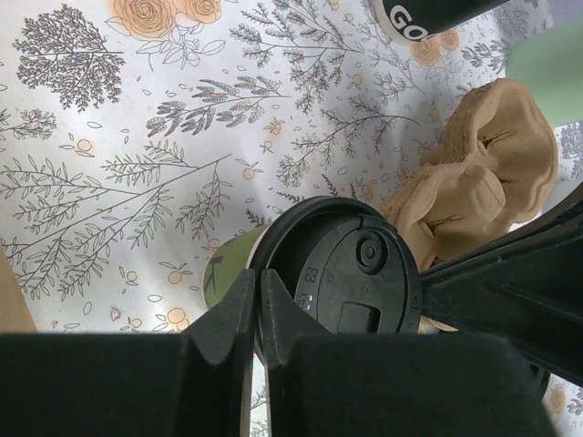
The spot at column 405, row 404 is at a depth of 0.030 m.
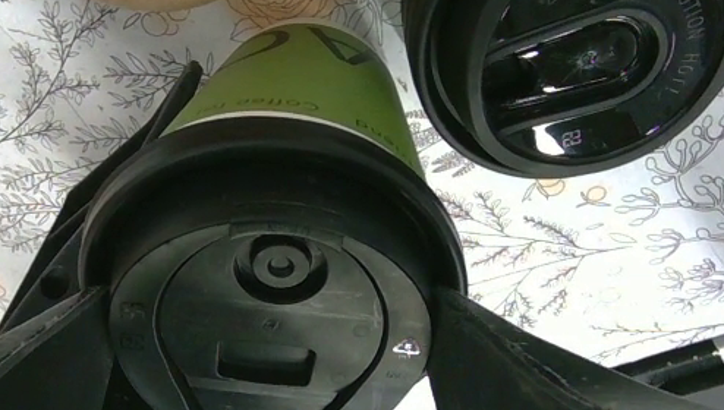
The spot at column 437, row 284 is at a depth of 0.139 m.
